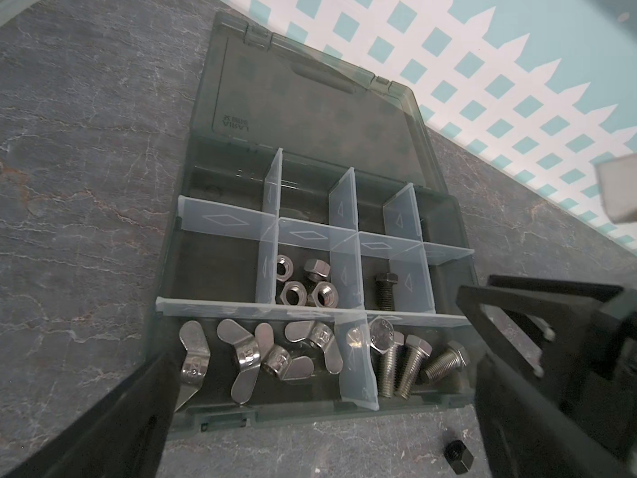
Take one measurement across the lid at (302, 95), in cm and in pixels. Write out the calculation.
Physical size ≈ 30.3 cm
Edge pixels: (203, 72), (424, 124)
Size in the image = √((424 - 203)² + (124 - 72)²) = 227 px
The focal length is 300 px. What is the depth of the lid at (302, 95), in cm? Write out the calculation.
Depth = focal length · physical size / size in the image = 300 · 30.3 / 227 = 40.0 cm
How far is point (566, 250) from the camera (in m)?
0.505
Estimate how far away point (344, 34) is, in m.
0.442
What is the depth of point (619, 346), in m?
0.141
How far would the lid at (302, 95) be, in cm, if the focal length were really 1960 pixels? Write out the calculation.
Depth = focal length · physical size / size in the image = 1960 · 30.3 / 227 = 261.6 cm
